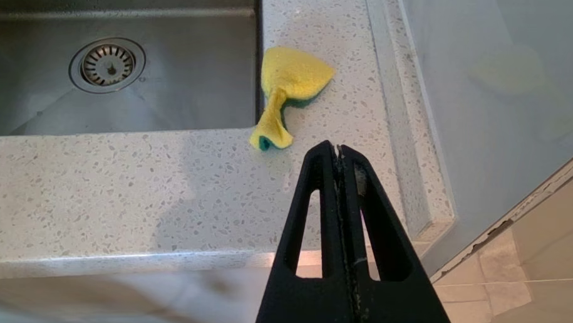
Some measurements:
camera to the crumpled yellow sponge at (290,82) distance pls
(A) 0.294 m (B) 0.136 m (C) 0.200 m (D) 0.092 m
A
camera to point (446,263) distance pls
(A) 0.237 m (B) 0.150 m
A
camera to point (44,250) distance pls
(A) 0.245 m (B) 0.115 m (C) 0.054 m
A
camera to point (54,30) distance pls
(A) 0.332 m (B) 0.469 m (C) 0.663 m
C
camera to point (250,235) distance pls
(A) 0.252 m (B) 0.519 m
A
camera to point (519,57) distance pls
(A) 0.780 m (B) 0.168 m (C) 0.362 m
B
